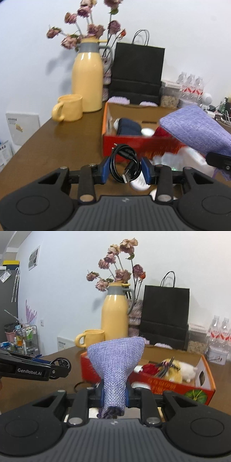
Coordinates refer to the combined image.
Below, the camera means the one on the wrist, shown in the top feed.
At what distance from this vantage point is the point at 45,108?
0.870 meters

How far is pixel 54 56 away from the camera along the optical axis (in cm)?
73.8

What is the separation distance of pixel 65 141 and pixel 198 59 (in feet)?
2.816

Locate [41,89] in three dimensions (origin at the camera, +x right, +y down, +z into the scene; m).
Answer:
(-0.523, -0.191, 0.823)

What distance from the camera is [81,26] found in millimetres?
660

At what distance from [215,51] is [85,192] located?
1.015 m

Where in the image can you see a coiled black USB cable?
[125,164]

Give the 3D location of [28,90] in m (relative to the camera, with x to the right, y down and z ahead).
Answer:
(-0.659, -0.207, 0.828)

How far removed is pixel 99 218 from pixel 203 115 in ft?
0.608

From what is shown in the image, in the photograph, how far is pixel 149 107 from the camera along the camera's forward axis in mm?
466

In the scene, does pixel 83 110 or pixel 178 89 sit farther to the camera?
pixel 178 89

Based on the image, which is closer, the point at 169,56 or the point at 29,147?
the point at 29,147

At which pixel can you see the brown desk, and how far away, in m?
[63,138], 0.356 m

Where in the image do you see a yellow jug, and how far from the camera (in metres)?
[87,78], 0.508 metres

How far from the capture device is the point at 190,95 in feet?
2.339

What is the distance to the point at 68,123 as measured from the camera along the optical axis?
44.9 centimetres

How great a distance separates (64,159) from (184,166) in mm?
260

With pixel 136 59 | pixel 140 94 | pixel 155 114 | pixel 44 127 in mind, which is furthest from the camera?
pixel 140 94

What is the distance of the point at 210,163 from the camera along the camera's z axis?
128 mm

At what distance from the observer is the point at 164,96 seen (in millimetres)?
666
